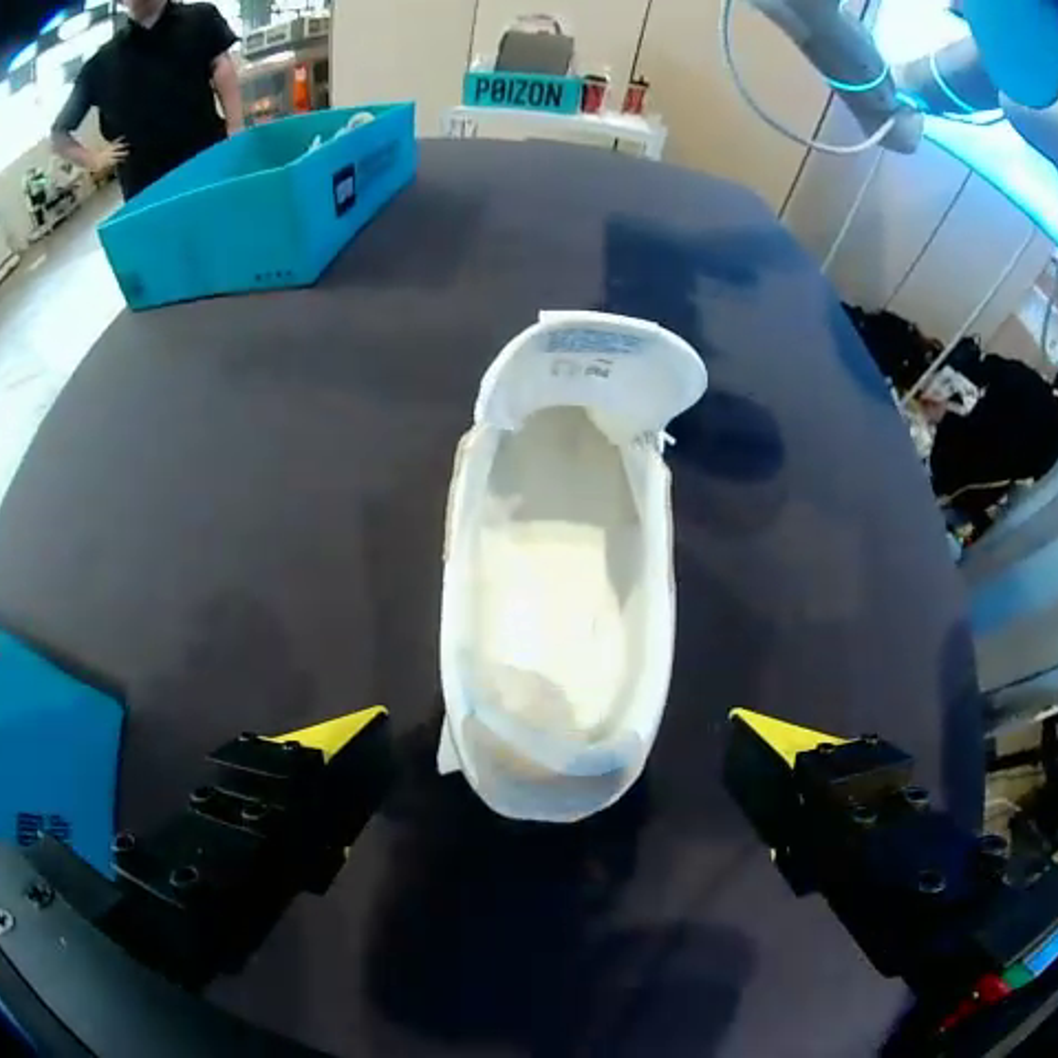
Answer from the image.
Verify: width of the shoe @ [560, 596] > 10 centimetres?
Nope.
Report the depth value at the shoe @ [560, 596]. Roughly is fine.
Close to 0.25 metres.
